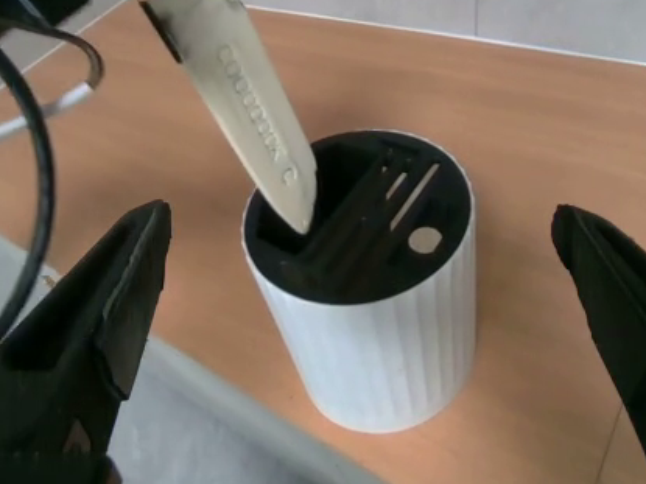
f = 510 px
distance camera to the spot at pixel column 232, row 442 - 122.7 cm
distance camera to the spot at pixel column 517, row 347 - 44.5 cm
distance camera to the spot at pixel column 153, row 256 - 11.0 cm
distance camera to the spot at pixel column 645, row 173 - 54.3 cm
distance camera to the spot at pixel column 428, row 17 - 74.0 cm
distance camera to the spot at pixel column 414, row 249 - 29.8 cm
